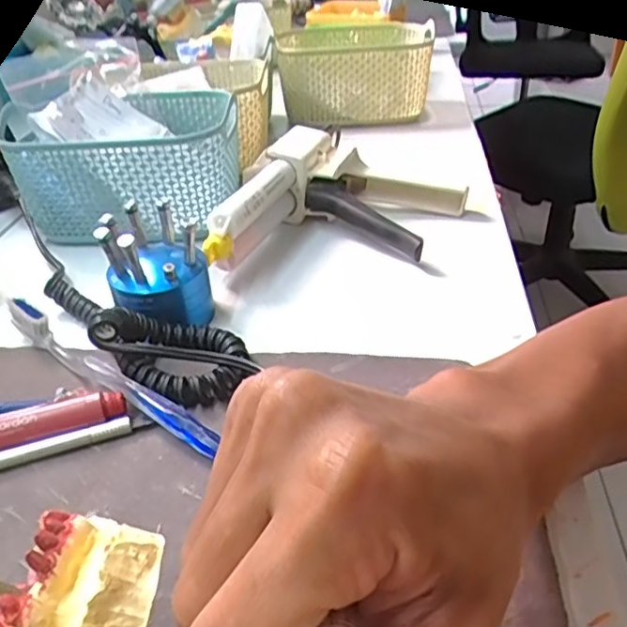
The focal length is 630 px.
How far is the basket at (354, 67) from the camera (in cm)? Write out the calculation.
Endpoints: (279, 79), (430, 71)
True span ≈ 16.9 cm
Span in the image = sqrt((430 - 279)^2 + (79 - 71)^2) = 151 px
Distance = focal length * true span / span in the image = 630 * 16.9 / 151 = 70.5 cm
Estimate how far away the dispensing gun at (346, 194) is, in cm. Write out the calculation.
Endpoints: (208, 216), (465, 206)
True span ≈ 18.5 cm
Span in the image = sqrt((465 - 208)^2 + (216 - 206)^2) = 257 px
Distance = focal length * true span / span in the image = 630 * 18.5 / 257 = 45.4 cm
